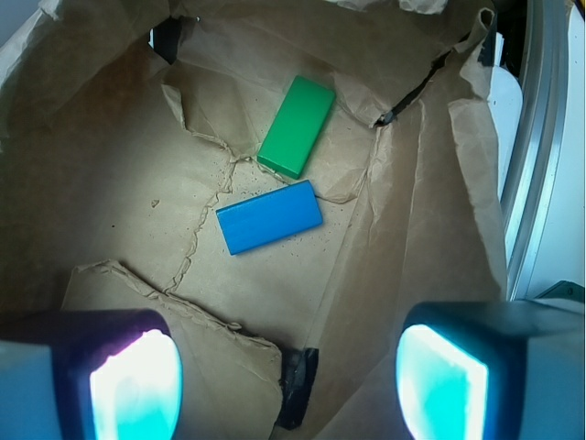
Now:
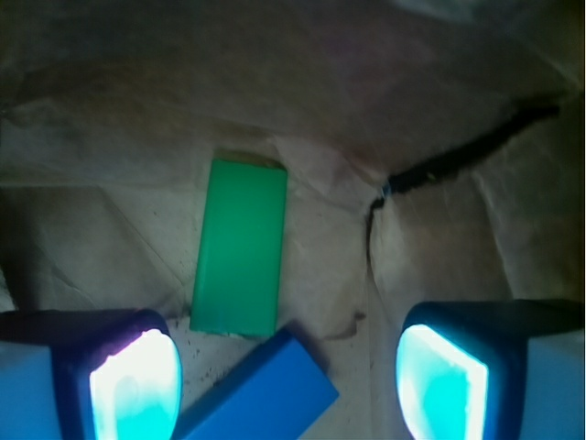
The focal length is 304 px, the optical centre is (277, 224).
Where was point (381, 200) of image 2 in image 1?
[382, 121]
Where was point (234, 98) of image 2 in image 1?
[316, 41]
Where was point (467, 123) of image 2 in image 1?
[419, 71]
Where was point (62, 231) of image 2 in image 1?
[208, 93]
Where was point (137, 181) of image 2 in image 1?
[252, 79]
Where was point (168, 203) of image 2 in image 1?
[265, 97]
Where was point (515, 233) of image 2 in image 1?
[428, 132]
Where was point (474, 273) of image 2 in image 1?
[412, 162]
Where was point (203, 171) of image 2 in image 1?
[289, 83]
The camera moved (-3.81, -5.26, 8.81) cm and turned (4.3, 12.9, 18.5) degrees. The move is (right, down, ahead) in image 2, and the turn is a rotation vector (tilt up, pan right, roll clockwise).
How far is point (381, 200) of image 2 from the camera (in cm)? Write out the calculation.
Match in image 1: (382, 121)
Lens distortion: small
With the camera's turn undone = (382, 121) rotated by (-4.3, -12.9, -18.5) degrees = (278, 133)
Parallax in x = 278 − 381 = -103 px
Pixels from centre = 278 − 277 = 1 px
Depth = (focal length × move right − pixels from centre × move ahead) / parallax = (304 × (-3.81) − 1 × 8.81) / (-103) = (-1158.24 − 8.81) / (-103) = -1167.05 / (-103) = 11.3 cm
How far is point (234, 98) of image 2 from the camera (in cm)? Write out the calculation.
Match in image 1: (316, 41)
Lens distortion: small
With the camera's turn undone = (316, 41) rotated by (-4.3, -12.9, -18.5) degrees = (193, 76)
Parallax in x = 193 − 234 = -41 px
Pixels from centre = 193 − 277 = -84 px
Depth = (focal length × move right − pixels from centre × move ahead) / parallax = (304 × (-3.81) − (-84) × 8.81) / (-41) = (-1158.24 − (-740.04)) / (-41) = -418.2 / (-41) = 10.2 cm
